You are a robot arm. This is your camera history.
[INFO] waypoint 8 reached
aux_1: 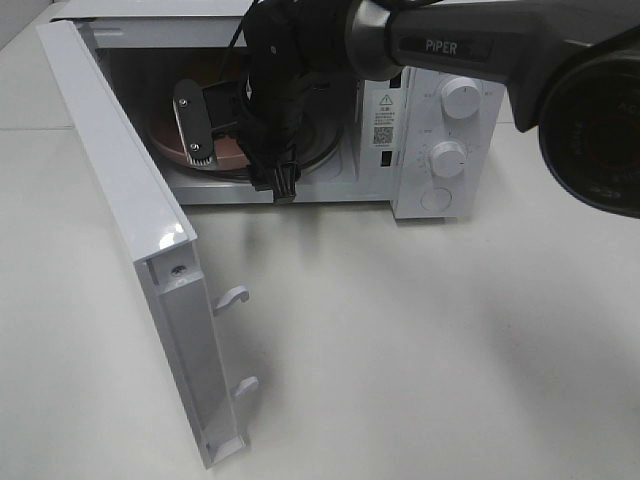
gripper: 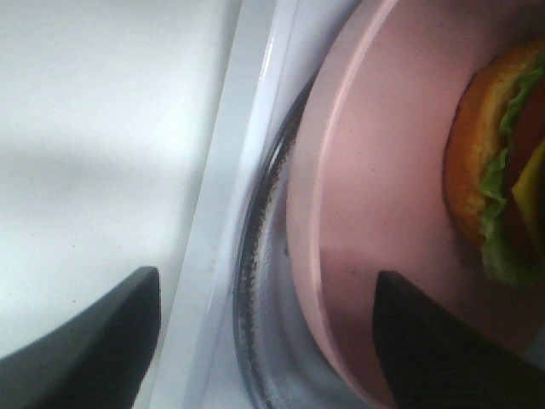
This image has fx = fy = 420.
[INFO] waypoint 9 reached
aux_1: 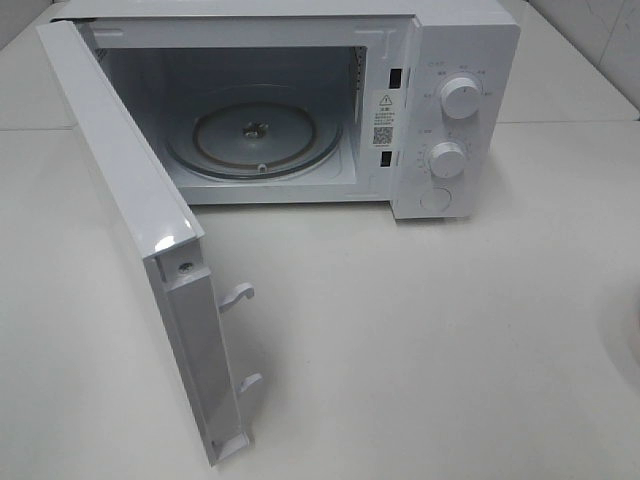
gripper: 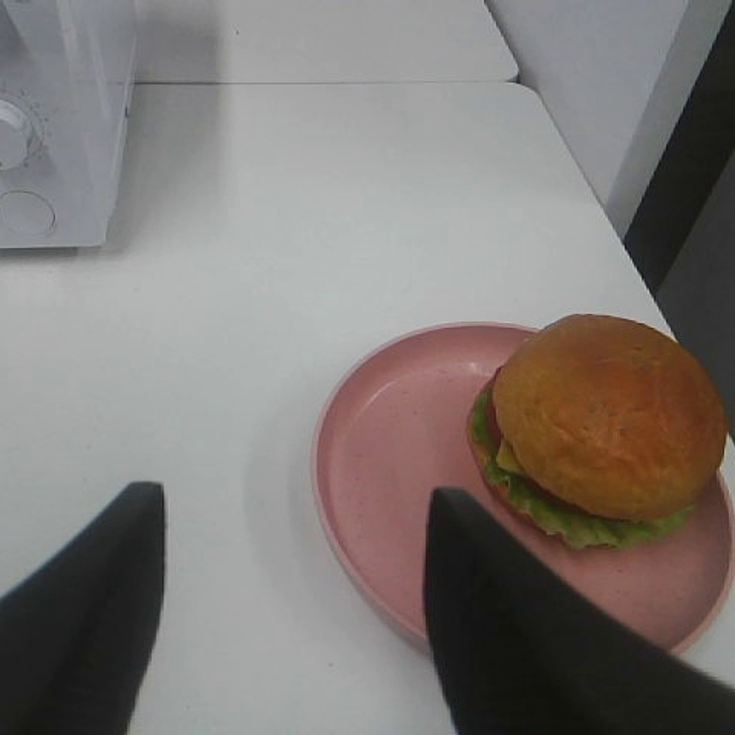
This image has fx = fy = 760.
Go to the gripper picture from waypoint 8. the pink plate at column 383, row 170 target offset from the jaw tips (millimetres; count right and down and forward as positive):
[47, -17, 65]
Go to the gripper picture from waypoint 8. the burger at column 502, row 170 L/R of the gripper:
right
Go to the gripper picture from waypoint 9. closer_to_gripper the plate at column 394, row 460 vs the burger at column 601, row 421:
burger
